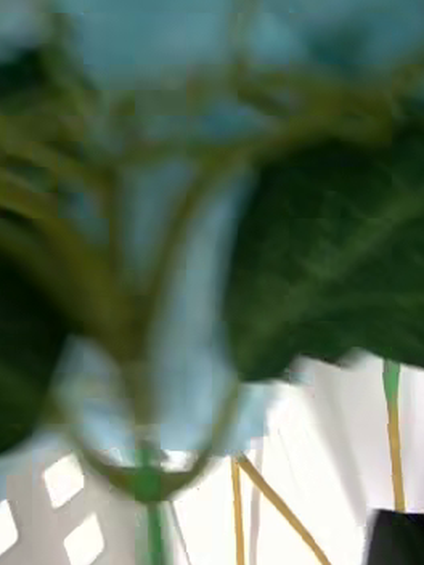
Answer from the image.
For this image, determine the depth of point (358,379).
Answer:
Approx. 8.7 in.
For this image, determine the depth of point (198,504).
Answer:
Approx. 9.8 in.
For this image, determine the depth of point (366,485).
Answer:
Approx. 8.9 in.
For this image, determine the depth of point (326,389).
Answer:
Approx. 8.9 in.
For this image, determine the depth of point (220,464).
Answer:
Approx. 9.5 in.
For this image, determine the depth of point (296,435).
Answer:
Approx. 9.1 in.
